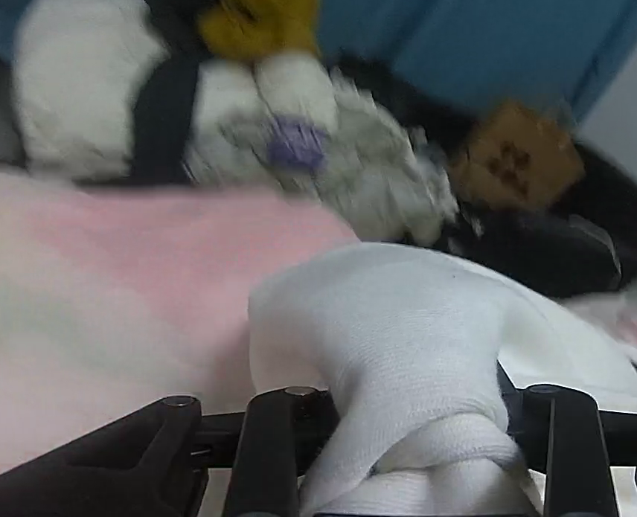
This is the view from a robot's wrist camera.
Prompt: Find the distance between the spot at pixel [471, 118] and the camera. Answer in feet. Roughly is fine.
Response: About 6 feet.

Prompt: Measured from the camera, is the spot at pixel [223, 129] farther than the spot at pixel [107, 235]? Answer yes or no.
Response: Yes.

Prompt: Estimate depth: the spot at pixel [480, 171]. Answer in feet. Roughly is fine.
Response: About 5 feet.

Prompt: Which is the closer of the two, the spot at pixel [71, 31] or the spot at pixel [610, 200]?
Response: The spot at pixel [71, 31].

Prompt: Could you estimate how far the spot at pixel [475, 132] is from the camera? Answer in feet. Roughly is fine.
Response: About 5 feet.

